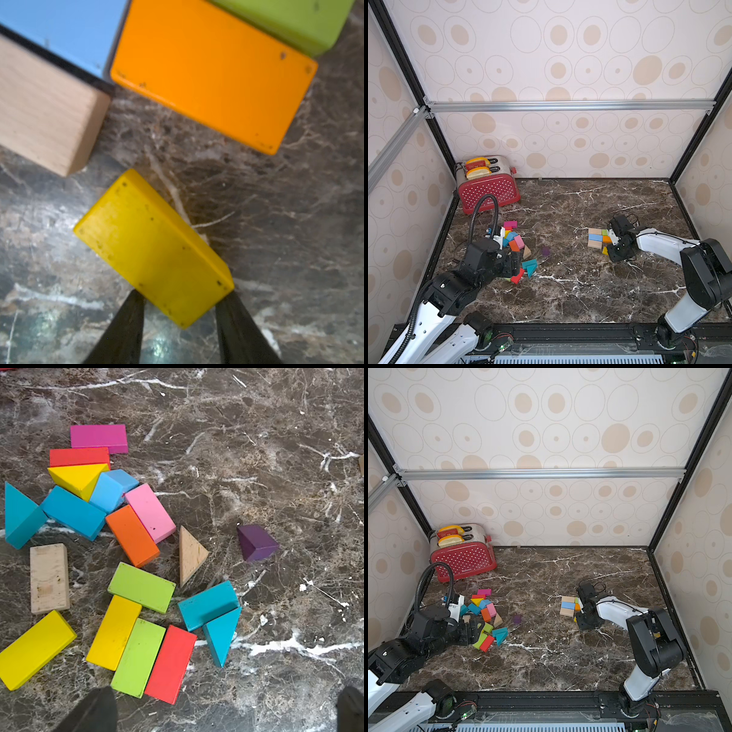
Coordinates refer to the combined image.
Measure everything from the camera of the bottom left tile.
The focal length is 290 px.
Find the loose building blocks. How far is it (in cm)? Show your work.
Pixel: (141, 587)
Opposite edges: (113, 576), (170, 599)
Apparent size = √((170 - 113)² + (599 - 576)²) = 61 px
Physical size ≈ 6.0 cm
Distance = focal length · physical size / apparent size = 290 · 6.0 / 61 = 28.5 cm
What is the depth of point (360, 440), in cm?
44.8
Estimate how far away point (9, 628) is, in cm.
26.6
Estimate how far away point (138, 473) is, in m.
0.344
